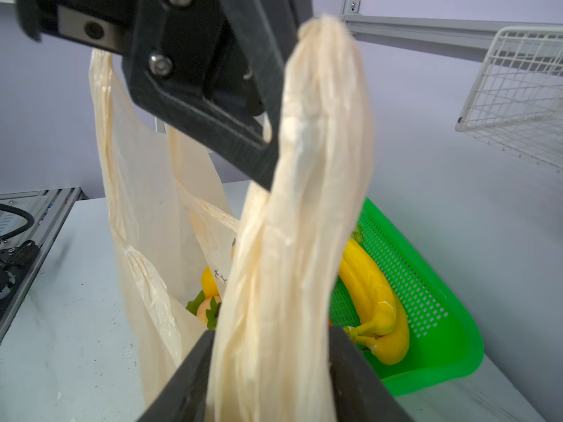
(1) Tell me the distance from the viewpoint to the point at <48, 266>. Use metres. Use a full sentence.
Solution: Relative to the camera, the point at <48, 266> sits at a depth of 0.434 metres.
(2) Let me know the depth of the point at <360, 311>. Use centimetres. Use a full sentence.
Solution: Relative to the camera, the point at <360, 311> sits at a depth of 40.0 centimetres.
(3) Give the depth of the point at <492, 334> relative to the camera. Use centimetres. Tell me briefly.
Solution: The point at <492, 334> is at a depth of 40.4 centimetres.
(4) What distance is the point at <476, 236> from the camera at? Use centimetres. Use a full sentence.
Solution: The point at <476, 236> lies at roughly 40.7 centimetres from the camera.
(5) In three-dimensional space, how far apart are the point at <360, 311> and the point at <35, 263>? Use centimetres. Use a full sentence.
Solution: The actual distance between the point at <360, 311> and the point at <35, 263> is close to 60.7 centimetres.
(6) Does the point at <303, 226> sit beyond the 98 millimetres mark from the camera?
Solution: nope
